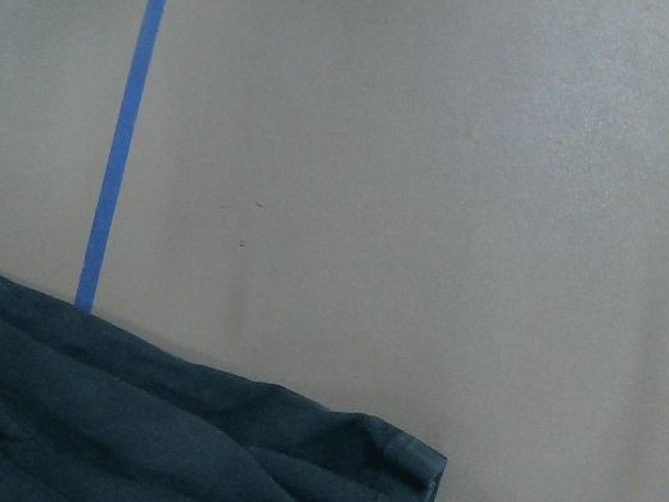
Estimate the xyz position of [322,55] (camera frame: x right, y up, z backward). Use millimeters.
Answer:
(-6, 98, -302)

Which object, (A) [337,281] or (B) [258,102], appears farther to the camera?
(B) [258,102]

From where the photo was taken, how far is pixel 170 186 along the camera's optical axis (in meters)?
0.299

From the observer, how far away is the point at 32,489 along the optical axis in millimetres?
270

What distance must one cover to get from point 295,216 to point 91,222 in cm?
10.4

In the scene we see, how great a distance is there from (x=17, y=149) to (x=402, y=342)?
0.223m

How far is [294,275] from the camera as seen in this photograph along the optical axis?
0.283 metres

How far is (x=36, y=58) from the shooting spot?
32.1 centimetres

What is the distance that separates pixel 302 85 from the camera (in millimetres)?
300

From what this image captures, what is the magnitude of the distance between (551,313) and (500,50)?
0.130m

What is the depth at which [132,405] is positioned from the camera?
0.892 ft

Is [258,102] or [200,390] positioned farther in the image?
[258,102]

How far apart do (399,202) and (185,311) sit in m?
0.116

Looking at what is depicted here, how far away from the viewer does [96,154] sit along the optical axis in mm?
307

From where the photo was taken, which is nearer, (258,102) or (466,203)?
(466,203)

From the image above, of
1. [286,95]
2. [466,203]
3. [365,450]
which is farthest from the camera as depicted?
[286,95]

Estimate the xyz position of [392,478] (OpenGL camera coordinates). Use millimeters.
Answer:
(25, -99, -255)

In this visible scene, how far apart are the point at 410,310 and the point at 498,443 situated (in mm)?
70

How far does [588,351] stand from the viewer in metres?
0.261

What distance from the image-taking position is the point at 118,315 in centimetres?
29.0

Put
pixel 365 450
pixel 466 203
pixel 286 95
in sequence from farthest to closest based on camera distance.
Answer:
1. pixel 286 95
2. pixel 466 203
3. pixel 365 450

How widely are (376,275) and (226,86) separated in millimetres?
124

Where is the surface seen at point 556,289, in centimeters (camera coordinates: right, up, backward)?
(10.1, -1.7, -26.8)
